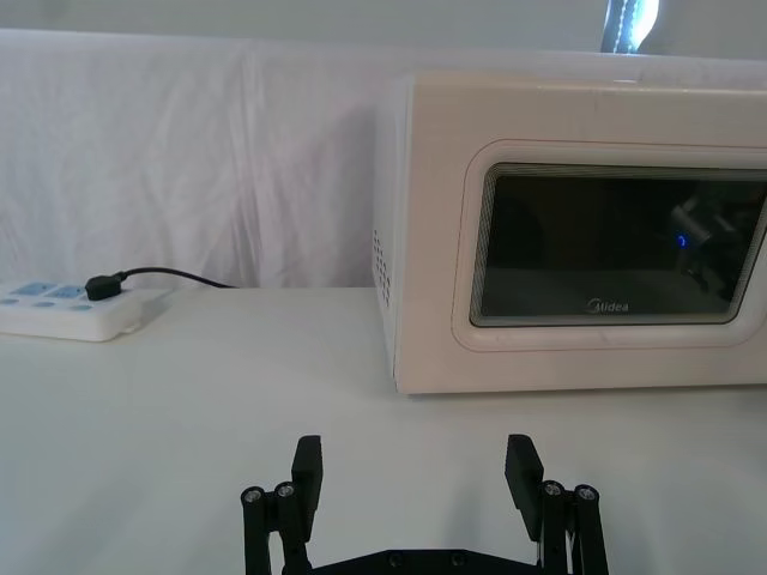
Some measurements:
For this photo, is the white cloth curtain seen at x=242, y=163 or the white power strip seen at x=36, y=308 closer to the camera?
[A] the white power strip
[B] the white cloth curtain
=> [A] the white power strip
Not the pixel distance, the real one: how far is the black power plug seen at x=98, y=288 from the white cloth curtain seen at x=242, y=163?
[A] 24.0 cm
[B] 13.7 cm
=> [A] 24.0 cm
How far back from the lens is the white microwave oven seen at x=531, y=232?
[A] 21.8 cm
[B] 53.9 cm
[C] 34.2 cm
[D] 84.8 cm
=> [C] 34.2 cm
